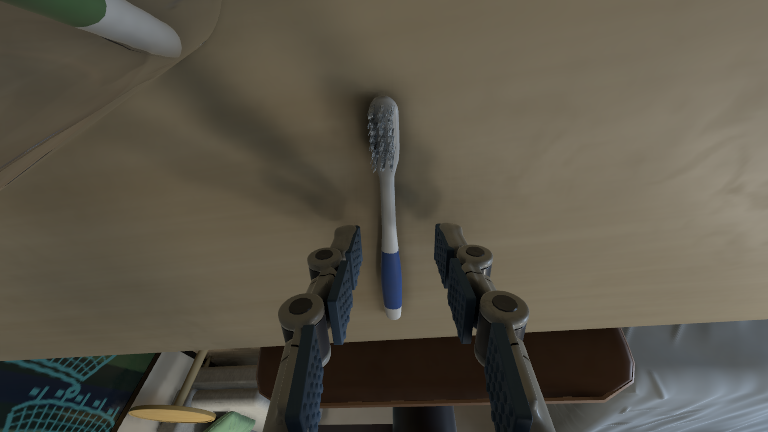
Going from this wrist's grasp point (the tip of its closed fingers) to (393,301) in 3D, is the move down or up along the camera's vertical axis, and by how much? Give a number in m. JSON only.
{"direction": "down", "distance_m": 0.044}

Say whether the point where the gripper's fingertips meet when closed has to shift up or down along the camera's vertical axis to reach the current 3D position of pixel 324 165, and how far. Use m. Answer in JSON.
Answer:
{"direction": "up", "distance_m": 0.047}

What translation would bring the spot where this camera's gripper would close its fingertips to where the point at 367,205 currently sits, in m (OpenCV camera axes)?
(-0.017, -0.028, 0.020)

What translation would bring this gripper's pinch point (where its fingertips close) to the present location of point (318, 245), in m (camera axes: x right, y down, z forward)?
(-0.051, -0.002, 0.046)

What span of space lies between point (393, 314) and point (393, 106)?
172 mm

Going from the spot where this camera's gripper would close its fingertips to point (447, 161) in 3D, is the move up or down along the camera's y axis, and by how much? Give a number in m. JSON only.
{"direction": "up", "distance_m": 0.049}

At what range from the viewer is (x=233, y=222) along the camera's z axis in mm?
170

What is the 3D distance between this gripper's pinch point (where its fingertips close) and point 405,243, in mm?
44

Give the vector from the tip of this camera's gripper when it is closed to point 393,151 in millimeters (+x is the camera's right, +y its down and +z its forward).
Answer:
(-3, -51, -12)

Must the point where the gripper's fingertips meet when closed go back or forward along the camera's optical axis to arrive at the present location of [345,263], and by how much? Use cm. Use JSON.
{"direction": "back", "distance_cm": 2.1}

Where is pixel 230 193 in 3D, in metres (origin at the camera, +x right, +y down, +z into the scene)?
(-0.085, -0.012, 0.154)

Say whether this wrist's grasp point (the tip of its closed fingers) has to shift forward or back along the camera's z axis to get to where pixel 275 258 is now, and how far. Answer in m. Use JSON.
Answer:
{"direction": "forward", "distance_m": 0.057}

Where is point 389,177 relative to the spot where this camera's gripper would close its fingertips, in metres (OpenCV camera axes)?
(-0.005, -0.041, 0.000)

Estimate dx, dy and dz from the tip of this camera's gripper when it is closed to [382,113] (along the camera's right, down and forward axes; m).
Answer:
(-0.008, -0.064, -0.023)

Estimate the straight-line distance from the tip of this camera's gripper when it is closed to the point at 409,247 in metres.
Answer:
0.05

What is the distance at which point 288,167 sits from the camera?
0.463 feet

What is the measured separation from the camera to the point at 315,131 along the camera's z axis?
127mm

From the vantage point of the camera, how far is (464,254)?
11.8cm
